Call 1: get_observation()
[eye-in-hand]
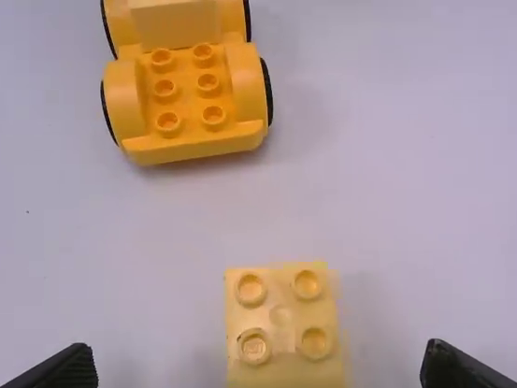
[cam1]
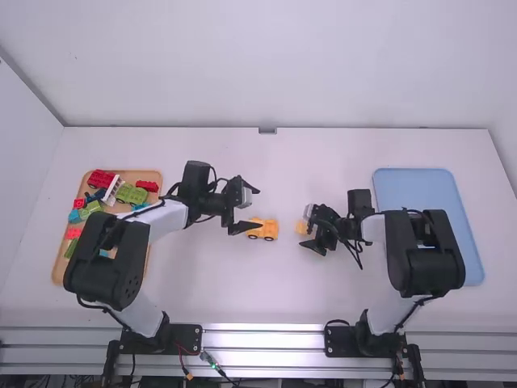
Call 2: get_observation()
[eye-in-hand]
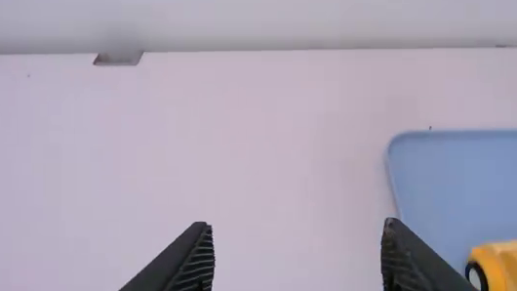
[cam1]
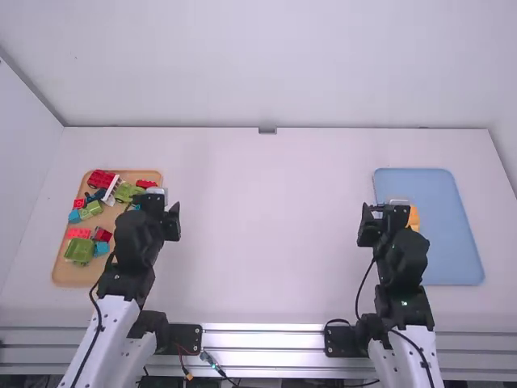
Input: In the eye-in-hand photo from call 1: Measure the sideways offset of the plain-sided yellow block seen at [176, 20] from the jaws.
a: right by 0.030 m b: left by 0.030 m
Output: b: left by 0.030 m
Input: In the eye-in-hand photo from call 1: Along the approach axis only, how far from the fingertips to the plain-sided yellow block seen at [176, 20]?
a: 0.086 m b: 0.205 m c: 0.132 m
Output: a: 0.086 m
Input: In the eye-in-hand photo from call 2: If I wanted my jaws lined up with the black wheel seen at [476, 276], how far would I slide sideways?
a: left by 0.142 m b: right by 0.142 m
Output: b: right by 0.142 m
